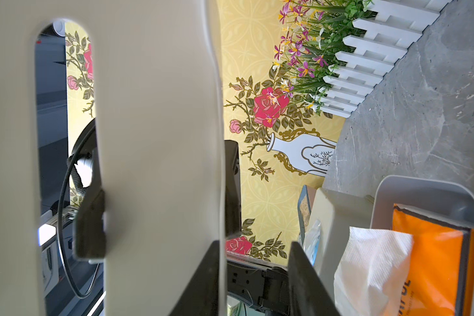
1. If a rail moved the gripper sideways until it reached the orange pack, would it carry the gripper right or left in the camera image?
Right.
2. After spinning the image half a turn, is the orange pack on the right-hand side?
No.
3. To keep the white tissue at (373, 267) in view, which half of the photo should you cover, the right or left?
Left.
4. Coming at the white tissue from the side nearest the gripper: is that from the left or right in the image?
Left.
